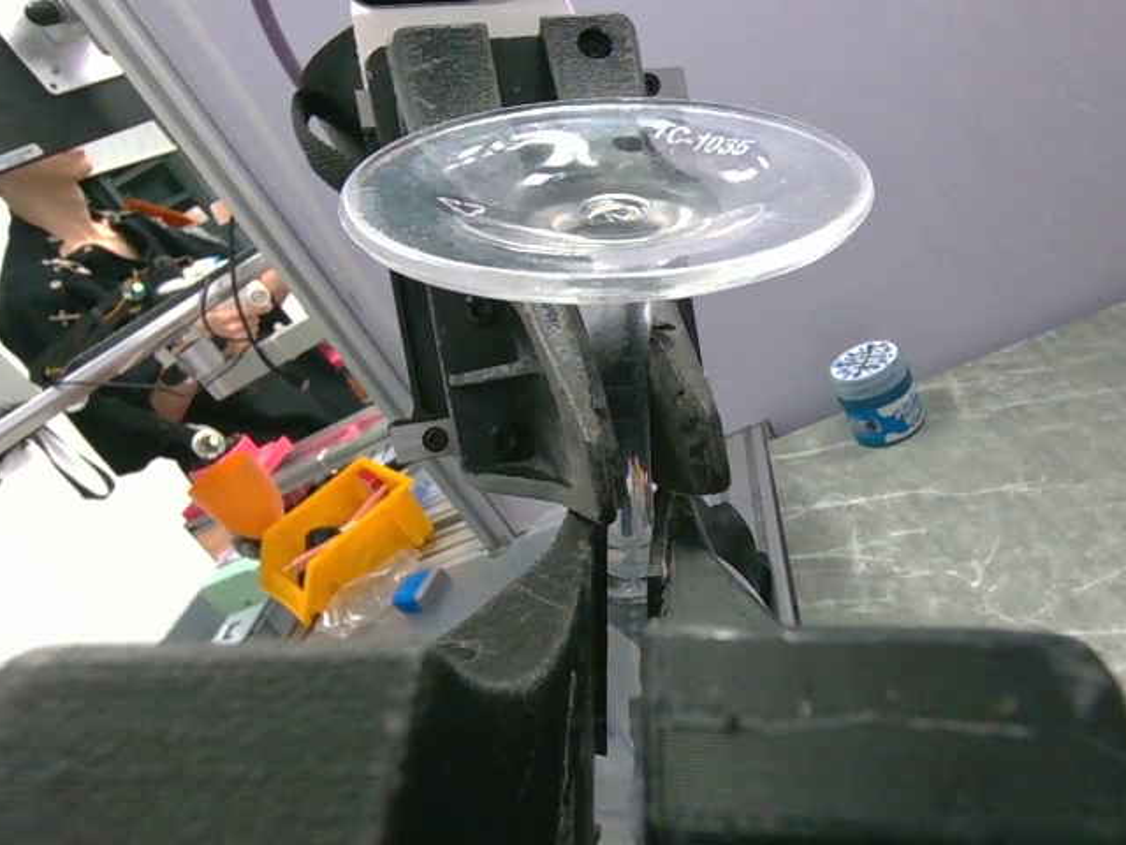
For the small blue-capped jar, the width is 60 millimetres.
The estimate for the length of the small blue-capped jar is 85 millimetres.
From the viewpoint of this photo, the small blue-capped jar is 628 millimetres away.
